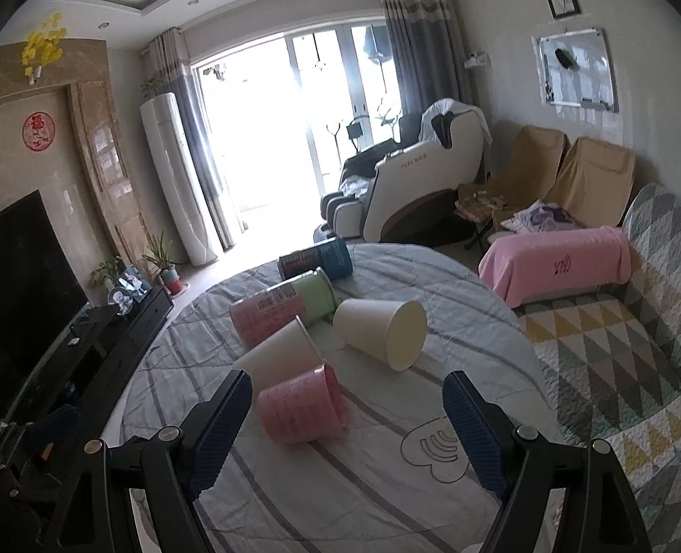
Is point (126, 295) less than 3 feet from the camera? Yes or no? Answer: No.
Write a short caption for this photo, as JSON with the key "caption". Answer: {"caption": "Two black grippers reach toward a group of cups and cans lying on a round, cloth-covered table in a living room"}
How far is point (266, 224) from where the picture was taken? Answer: About 10.7 feet.
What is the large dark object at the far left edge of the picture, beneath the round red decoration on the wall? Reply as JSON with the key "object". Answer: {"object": "television"}
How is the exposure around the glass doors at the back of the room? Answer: Overexposed, washed out to white
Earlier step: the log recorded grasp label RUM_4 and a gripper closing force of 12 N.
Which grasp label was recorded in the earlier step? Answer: RUM_4
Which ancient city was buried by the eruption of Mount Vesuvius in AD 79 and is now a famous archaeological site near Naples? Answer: Pompeii
